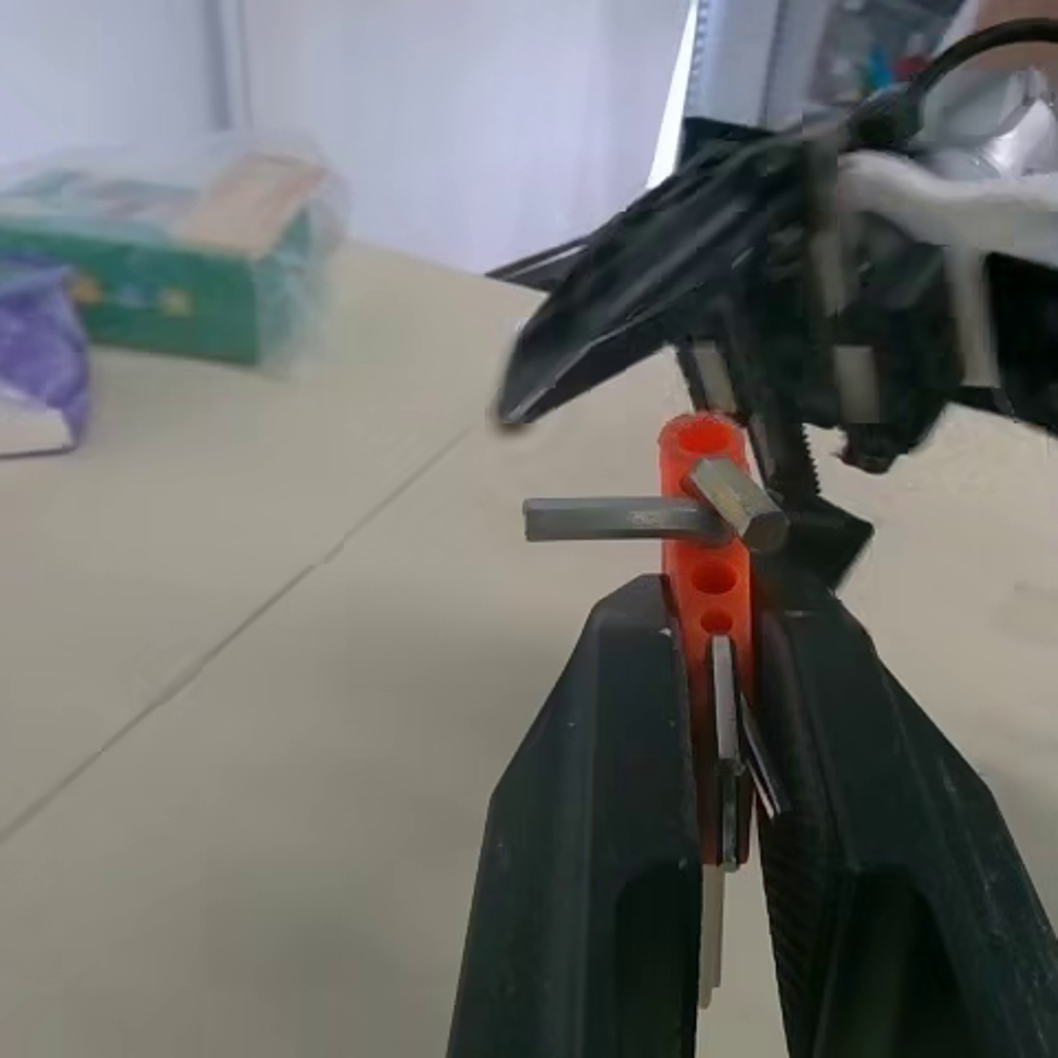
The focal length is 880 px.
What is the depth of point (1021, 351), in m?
0.165
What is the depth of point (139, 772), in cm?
30.5
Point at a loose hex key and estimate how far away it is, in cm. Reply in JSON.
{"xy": [616, 523], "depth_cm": 8.9}
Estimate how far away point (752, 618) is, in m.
0.083
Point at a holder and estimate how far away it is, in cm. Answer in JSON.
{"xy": [682, 552], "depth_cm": 8.5}
